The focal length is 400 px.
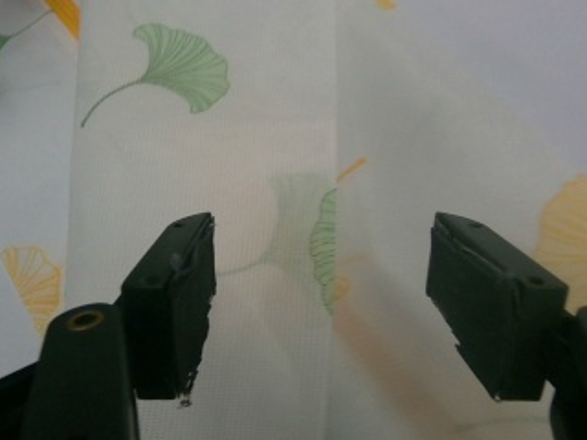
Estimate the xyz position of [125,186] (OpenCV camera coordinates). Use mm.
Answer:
(-76, -15, 179)

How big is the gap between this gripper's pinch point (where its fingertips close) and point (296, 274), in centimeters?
4.8

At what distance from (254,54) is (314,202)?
0.088 meters

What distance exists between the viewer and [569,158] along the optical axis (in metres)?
0.161

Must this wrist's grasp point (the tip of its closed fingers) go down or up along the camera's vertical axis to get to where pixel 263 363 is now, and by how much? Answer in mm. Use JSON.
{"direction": "down", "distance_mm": 47}

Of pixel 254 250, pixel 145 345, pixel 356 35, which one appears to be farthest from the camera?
pixel 356 35

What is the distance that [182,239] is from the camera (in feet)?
0.281

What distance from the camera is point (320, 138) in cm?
17.9

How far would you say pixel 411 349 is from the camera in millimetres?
141

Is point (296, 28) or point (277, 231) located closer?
point (277, 231)

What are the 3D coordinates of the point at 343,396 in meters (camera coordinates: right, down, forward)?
(0.018, 0.062, 0.139)

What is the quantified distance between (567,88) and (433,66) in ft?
0.187

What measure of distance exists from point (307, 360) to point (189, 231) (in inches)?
3.12

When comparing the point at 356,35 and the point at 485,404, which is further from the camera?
the point at 356,35

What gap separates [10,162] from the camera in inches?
7.88

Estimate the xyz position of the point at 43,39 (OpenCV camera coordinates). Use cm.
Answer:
(-14.7, -10.6, 23.0)

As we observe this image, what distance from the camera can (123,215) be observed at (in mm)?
175

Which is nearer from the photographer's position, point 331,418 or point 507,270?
point 507,270

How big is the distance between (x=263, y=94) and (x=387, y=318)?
11.6 centimetres

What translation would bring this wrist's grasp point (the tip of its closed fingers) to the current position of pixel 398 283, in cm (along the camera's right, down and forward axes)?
(3.2, 1.7, 3.8)

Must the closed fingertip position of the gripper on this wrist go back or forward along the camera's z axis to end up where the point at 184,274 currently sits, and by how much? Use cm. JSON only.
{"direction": "back", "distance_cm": 3.6}

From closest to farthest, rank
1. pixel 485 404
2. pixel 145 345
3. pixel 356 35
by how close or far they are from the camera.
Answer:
pixel 145 345 < pixel 485 404 < pixel 356 35

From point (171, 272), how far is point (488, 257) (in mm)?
61

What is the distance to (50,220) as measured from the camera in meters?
0.186

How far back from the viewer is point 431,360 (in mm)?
139

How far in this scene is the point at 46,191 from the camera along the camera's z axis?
0.630 ft
